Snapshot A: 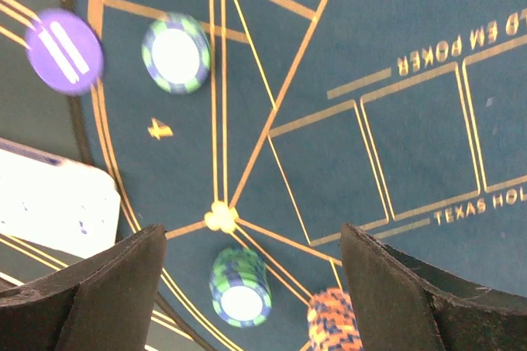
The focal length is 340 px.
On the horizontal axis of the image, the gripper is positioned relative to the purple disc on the right.
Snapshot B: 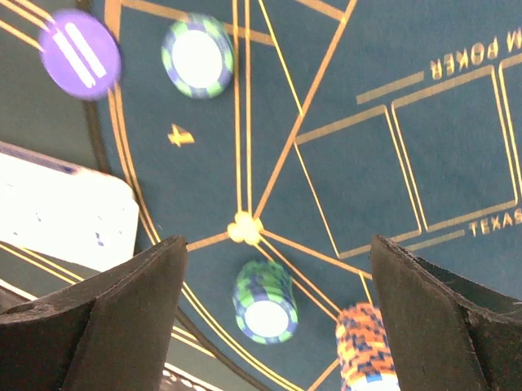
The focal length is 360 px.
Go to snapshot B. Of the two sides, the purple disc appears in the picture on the left.
